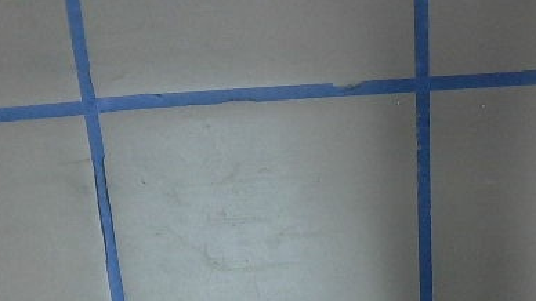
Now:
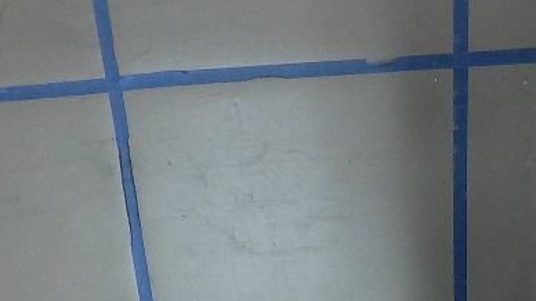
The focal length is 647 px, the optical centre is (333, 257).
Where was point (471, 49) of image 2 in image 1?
[432, 73]
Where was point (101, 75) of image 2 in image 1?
[77, 97]
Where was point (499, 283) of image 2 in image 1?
[463, 297]
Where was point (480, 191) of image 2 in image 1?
[443, 208]
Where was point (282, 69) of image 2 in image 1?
[252, 93]
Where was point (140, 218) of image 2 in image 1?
[114, 236]
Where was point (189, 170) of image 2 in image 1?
[163, 189]
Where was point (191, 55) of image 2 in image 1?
[165, 79]
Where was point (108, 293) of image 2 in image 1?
out of view
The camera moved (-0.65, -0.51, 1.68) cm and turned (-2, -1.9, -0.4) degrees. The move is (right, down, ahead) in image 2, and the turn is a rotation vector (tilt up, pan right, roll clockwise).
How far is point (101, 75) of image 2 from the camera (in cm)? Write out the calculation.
Match in image 1: (77, 97)
Lens distortion: small
Corrected for the turn = (77, 97) rotated by (2, 1.9, 0.4) degrees = (100, 73)
Parallax in y = 73 − 75 = -2 px, too small to triangulate
Depth by eye ≈ 44.2 cm
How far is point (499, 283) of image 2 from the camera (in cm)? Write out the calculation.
Match in image 1: (463, 297)
Lens distortion: small
Corrected for the turn = (463, 297) rotated by (2, 1.9, 0.4) degrees = (485, 276)
Parallax in x = 485 − 499 = -14 px
Pixels from centre = 485 − 333 = 152 px
Depth = (focal length × move right − pixels from centre × move ahead) ÷ parallax = (647 × (-0.65) − 152 × 1.68) ÷ (-14) = (-420.55 − 255.36) ÷ (-14) = -675.91 ÷ (-14) = 48.3 cm
